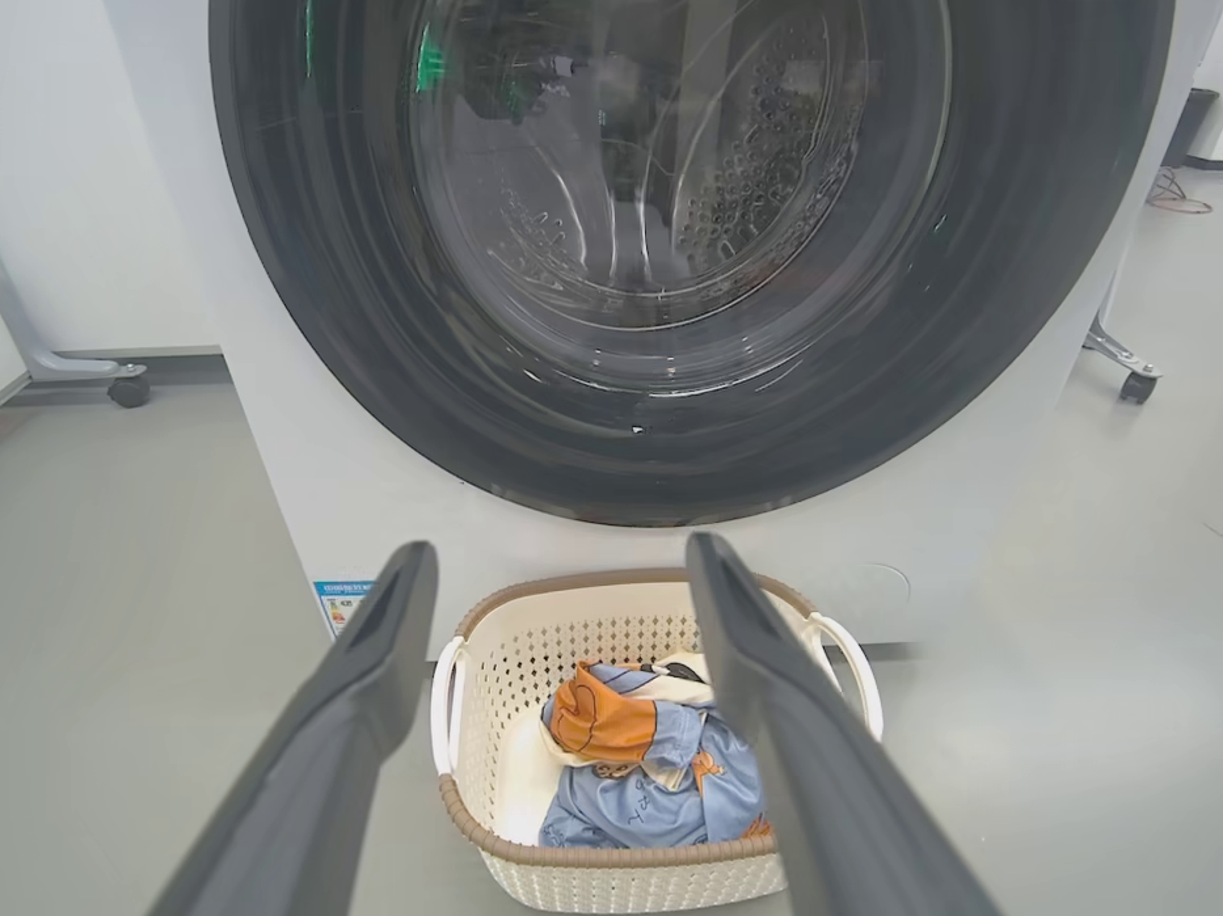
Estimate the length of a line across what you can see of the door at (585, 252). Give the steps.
Real size ≈ 47.1 cm
Edges: (258, 252), (1089, 252)
Apparent size = 1089 − 258 = 831 px
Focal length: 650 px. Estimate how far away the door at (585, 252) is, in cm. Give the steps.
Distance from the camera = focal length × real size ÷ apparent size = 650 × 47.1 ÷ 831 = 36.8 cm
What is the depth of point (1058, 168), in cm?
33.5
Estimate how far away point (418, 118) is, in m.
0.37
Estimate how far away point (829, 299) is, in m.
0.42
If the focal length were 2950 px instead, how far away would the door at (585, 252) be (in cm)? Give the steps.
Distance from the camera = focal length × real size ÷ apparent size = 2950 × 47.1 ÷ 831 = 167.2 cm
